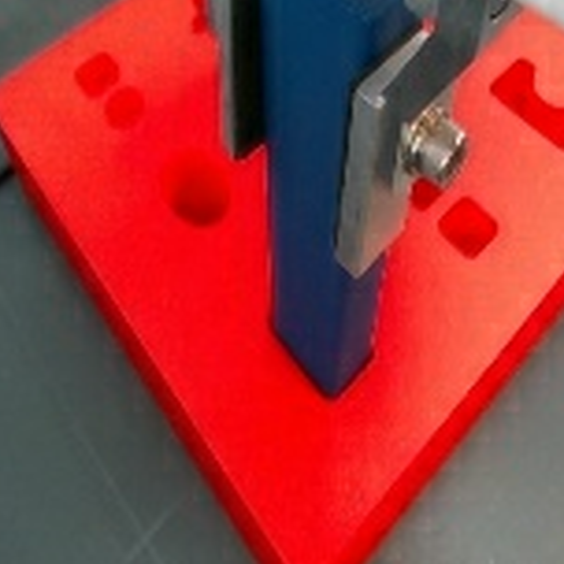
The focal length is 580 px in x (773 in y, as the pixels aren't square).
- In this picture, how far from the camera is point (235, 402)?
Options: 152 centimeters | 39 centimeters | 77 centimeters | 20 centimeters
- 20 centimeters
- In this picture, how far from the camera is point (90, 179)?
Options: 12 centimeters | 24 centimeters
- 24 centimeters
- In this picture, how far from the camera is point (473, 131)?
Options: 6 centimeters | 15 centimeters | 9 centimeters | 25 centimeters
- 25 centimeters
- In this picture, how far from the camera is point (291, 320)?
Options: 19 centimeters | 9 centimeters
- 19 centimeters
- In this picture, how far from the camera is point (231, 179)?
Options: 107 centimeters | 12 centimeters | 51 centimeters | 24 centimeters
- 24 centimeters
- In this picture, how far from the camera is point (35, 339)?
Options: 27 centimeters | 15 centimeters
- 27 centimeters
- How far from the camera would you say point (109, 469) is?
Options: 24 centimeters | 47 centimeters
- 24 centimeters
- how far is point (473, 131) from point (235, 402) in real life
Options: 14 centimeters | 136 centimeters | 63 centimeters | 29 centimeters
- 14 centimeters
